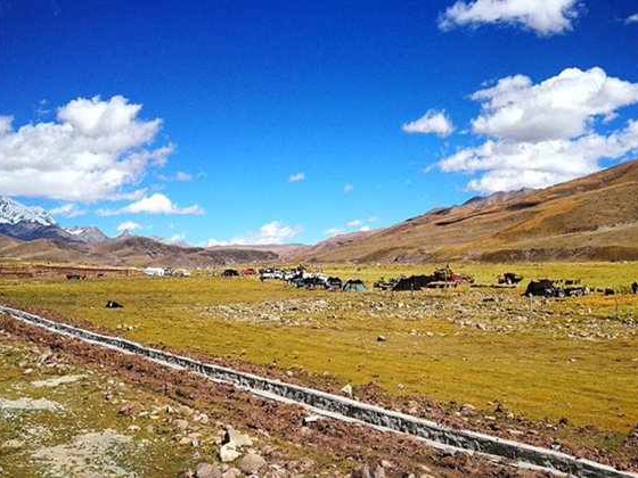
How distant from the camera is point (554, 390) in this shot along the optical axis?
54.1 feet

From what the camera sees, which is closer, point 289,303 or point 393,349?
point 393,349

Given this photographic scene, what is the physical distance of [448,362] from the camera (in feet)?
71.1

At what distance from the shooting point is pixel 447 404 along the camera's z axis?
15532mm

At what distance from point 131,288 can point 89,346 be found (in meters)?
49.3

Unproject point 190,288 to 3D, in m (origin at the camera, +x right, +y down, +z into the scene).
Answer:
(-18.90, 7.39, 75.82)

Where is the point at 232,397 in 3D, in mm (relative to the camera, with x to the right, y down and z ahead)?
(-2822, 5259, 16831)

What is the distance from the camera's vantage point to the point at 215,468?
34.1ft

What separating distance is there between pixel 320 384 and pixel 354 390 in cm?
160

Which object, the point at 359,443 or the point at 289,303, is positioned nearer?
the point at 359,443

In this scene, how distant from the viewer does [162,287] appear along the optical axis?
3058 inches

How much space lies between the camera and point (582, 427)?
13.2 meters

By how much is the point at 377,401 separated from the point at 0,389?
39.0ft

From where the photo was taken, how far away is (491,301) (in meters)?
50.1

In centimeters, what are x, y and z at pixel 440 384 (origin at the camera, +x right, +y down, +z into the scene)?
(429, 513, 1763)

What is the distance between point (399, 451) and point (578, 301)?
39.5m

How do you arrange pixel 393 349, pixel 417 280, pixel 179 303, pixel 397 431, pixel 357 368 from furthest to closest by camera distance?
pixel 417 280 > pixel 179 303 > pixel 393 349 > pixel 357 368 > pixel 397 431

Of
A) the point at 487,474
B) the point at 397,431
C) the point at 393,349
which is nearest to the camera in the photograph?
the point at 487,474

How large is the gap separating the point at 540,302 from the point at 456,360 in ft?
94.9

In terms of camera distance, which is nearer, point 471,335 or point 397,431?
point 397,431

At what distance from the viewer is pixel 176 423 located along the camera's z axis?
1345 cm

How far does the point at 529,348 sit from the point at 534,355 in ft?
6.25

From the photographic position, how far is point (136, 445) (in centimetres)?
1201
